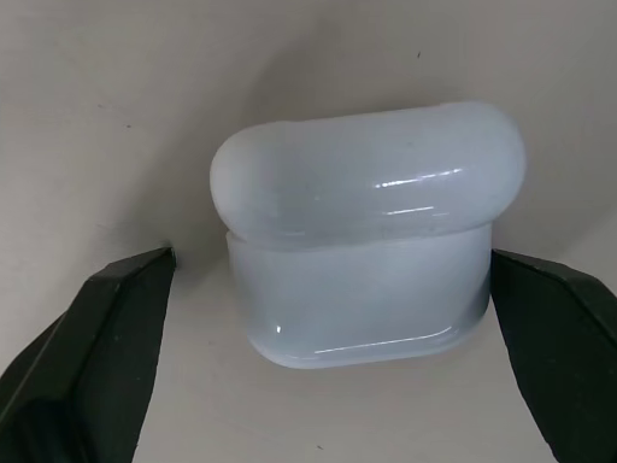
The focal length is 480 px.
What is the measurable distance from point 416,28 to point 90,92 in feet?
0.199

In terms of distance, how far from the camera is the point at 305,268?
8.4 centimetres

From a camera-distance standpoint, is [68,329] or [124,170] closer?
[68,329]

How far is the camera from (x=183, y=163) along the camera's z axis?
91 mm

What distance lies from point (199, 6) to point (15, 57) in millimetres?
34

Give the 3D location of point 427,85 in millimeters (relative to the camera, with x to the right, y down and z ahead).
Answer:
(23, -28, 92)

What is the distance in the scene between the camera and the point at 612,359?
0.218 ft

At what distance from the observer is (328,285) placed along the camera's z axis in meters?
0.084

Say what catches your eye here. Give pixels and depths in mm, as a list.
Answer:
- closed white case (364,191): 73 mm

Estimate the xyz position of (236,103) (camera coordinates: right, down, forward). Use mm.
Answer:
(-13, -24, 88)

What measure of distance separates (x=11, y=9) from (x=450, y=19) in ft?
0.253

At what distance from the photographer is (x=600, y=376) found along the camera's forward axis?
0.069m

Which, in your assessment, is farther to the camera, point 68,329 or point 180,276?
point 180,276

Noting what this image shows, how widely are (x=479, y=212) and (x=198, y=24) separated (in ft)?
0.190

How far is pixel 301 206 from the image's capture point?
73mm

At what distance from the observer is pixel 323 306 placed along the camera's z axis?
3.41 inches

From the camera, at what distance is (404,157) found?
73 millimetres
